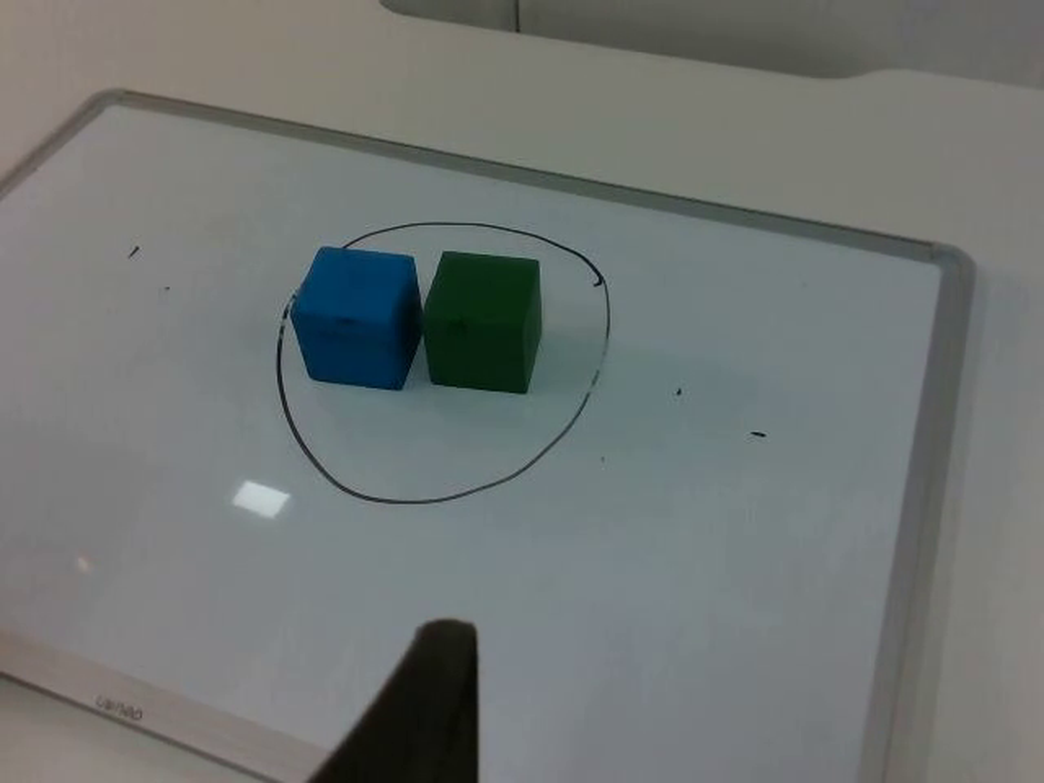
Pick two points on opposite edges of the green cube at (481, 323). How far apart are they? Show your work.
Real size ≈ 6.6 cm
Edges: (476, 387), (488, 255)
Size in the image = √((488 − 476)² + (387 − 255)²) = 133 px
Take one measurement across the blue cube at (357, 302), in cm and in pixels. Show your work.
Real size ≈ 6.8 cm
Edges: (348, 384), (364, 251)
Size in the image = √((364 − 348)² + (384 − 251)²) = 134 px
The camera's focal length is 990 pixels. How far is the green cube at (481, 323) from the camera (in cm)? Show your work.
Depth = focal length × real size / size in the image = 990 × 6.6 / 133 = 49.1 cm
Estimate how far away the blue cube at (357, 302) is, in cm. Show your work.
Depth = focal length × real size / size in the image = 990 × 6.8 / 134 = 50.2 cm
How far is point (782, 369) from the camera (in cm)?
51.3
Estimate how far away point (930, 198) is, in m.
0.607
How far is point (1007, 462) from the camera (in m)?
0.472
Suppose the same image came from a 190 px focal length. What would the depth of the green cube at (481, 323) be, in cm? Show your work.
Depth = focal length × real size / size in the image = 190 × 6.6 / 133 = 9.4 cm
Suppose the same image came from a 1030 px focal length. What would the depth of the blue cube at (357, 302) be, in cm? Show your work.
Depth = focal length × real size / size in the image = 1030 × 6.8 / 134 = 52.3 cm
